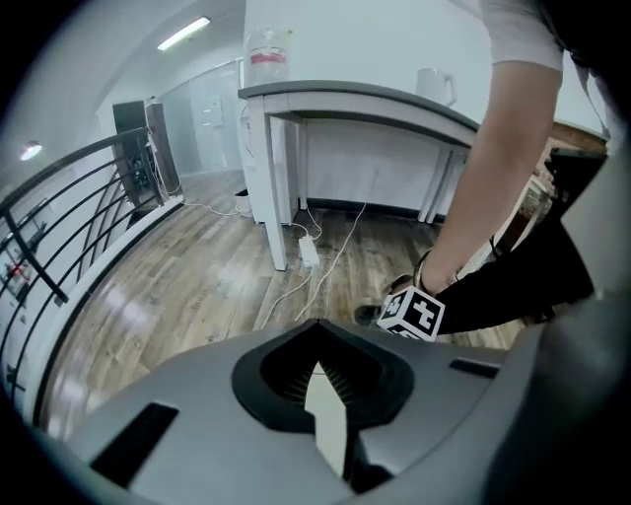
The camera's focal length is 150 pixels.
**Question:** Depth estimate for the point at <187, 176>, please. In inches, please. Answer in JSON.
**Answer:** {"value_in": 112.6}

**Question:** What's the distance from my viewpoint to the point at <245, 232>, in inches? Answer in JSON.
**Answer:** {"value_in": 39.9}

**Question:** The point at <245, 232> and the point at <187, 176>: distance, in inches? Answer in JSON.
**Answer:** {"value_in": 145.3}

